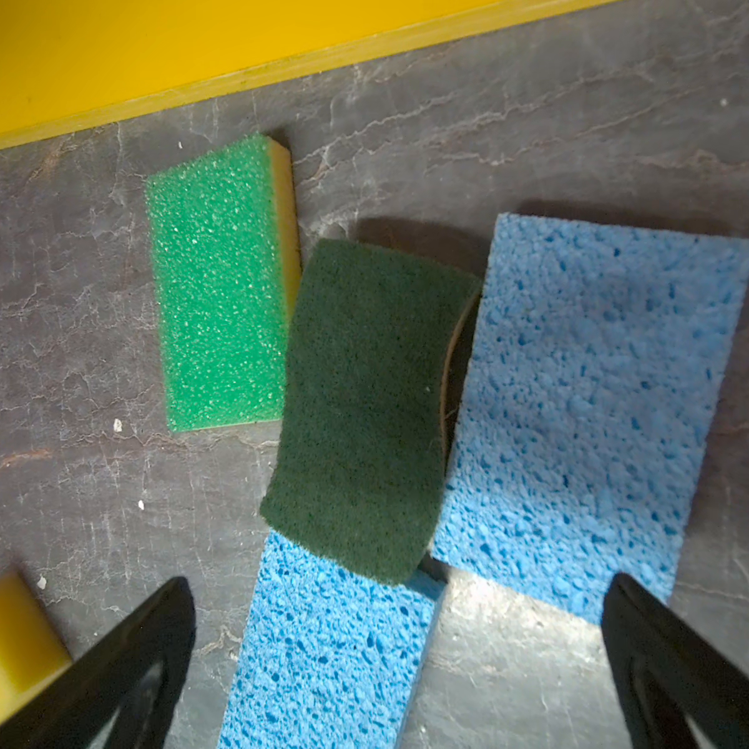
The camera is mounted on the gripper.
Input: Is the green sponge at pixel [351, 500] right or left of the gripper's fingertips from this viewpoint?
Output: left
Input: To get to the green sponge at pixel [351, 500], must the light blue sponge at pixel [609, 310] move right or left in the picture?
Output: left
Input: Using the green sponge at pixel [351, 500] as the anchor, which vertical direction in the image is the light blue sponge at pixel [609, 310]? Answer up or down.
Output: up
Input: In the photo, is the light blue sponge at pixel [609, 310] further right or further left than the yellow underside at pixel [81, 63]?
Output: right
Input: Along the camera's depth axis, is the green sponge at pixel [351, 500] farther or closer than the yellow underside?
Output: closer
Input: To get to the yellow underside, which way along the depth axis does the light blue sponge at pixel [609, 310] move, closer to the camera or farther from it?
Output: farther
